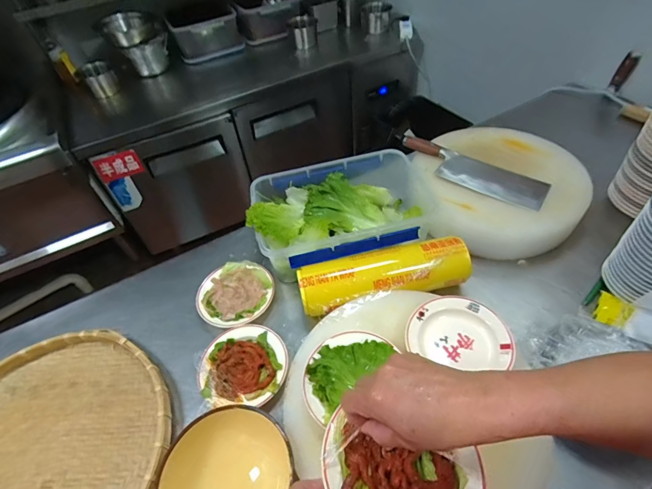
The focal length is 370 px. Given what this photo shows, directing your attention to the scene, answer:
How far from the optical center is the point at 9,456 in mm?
593

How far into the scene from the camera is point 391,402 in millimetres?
297

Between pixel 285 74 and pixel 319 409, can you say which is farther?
pixel 285 74

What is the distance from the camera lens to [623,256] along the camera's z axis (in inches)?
25.00

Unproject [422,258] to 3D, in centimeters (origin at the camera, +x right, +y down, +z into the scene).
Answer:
(18.4, 2.6, 70.3)

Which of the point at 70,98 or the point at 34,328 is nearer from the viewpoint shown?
the point at 34,328

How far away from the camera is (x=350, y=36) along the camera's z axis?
169.8 cm

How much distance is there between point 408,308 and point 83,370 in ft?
1.974

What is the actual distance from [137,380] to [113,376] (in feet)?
0.149

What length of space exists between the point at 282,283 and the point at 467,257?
1.255 feet

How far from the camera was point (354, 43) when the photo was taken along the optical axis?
1.745m

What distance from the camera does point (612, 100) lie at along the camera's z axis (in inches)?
55.37

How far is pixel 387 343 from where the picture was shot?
0.569m

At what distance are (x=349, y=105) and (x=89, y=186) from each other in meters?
1.205

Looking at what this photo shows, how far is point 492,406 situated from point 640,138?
2.784 feet

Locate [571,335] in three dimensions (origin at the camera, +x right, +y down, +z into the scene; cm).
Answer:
(39.6, 14.6, 59.2)

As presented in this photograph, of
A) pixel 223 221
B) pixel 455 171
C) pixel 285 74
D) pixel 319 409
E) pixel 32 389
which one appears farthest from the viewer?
pixel 223 221

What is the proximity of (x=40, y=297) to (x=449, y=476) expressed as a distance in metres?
1.986

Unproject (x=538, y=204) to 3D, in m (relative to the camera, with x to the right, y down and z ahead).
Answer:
(0.464, -0.087, 0.805)

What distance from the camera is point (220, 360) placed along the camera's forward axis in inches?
25.76

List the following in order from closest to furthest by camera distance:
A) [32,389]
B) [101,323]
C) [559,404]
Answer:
[559,404] < [32,389] < [101,323]

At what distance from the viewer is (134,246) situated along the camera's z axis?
1.658 meters

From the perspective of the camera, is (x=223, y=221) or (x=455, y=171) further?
(x=223, y=221)
